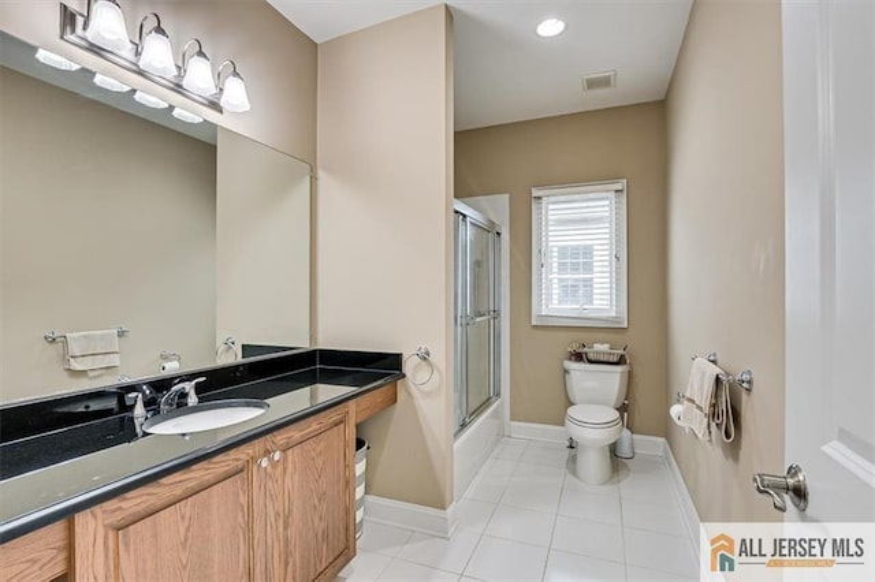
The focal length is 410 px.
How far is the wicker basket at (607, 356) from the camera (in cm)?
311.1
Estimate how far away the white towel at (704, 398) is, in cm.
163.2
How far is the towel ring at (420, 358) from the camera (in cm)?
213.7
